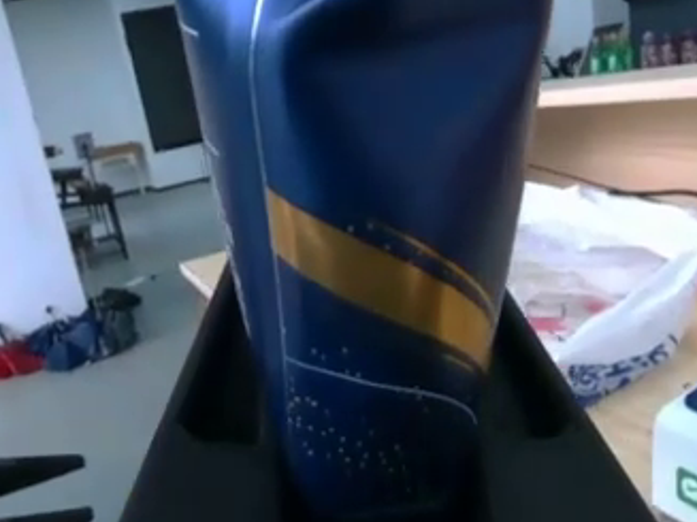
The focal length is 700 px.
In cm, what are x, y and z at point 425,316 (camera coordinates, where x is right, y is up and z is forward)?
(0.7, -0.5, 6.5)

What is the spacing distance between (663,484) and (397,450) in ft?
1.063

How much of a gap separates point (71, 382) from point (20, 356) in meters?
0.372

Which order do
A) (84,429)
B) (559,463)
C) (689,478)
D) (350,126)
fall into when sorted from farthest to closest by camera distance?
(84,429)
(689,478)
(559,463)
(350,126)

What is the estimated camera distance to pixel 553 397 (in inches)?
3.47

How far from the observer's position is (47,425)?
2.774 meters

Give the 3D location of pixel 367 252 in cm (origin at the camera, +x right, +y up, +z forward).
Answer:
(0.2, 0.1, 6.1)

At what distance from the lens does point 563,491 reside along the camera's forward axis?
2.93 inches

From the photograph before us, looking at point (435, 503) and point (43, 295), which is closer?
point (435, 503)

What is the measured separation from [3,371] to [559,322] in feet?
11.211

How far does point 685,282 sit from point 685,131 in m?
0.375

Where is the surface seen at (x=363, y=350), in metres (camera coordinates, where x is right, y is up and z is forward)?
(0.001, -0.008, 0.066)

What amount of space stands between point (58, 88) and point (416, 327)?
513.6 cm

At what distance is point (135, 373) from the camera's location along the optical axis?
3097mm

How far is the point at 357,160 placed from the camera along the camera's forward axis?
5.7 cm

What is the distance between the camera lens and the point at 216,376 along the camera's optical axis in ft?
0.291

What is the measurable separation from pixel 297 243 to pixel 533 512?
1.46 inches

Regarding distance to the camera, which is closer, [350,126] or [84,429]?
[350,126]

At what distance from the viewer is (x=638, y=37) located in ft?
8.000

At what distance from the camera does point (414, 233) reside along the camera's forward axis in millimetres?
62

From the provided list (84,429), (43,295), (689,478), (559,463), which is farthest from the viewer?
(43,295)

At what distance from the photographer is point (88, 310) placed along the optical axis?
11.621 ft
